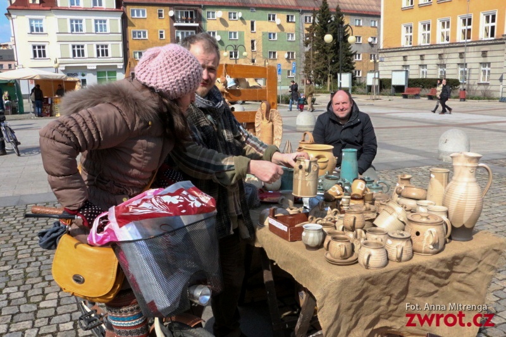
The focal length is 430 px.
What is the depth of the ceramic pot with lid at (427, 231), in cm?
209.2
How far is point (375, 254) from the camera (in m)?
1.95
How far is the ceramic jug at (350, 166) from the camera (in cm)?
326.2
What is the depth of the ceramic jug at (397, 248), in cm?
202.5
